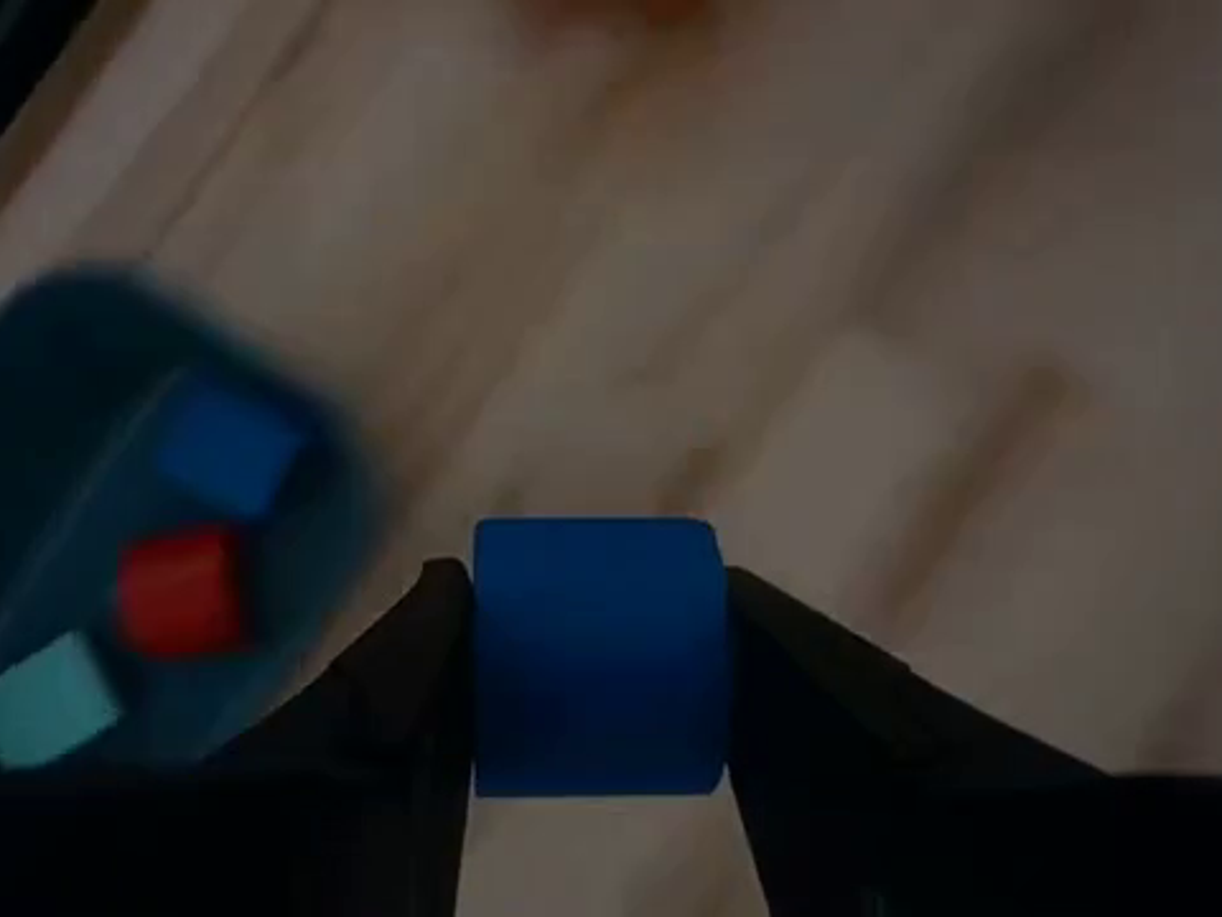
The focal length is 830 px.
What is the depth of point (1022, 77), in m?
0.242
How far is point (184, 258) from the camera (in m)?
0.256
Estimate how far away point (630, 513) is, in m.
0.242
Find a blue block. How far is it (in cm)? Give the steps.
Position in the image: (232, 444)
Edge pixels: (198, 498), (247, 400)
Span in pixels = √((247 − 198)² + (498 − 400)²) = 110 px
Real span ≈ 3.0 cm
Distance from the camera = focal length × real span / span in pixels = 830 × 3.0 / 110 = 22.6 cm
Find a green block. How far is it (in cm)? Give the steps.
Position in the image: (47, 704)
Edge pixels: (17, 663), (70, 750)
Span in pixels = √((70 − 17)² + (750 − 663)²) = 102 px
Real span ≈ 2.9 cm
Distance from the camera = focal length × real span / span in pixels = 830 × 2.9 / 102 = 23.6 cm
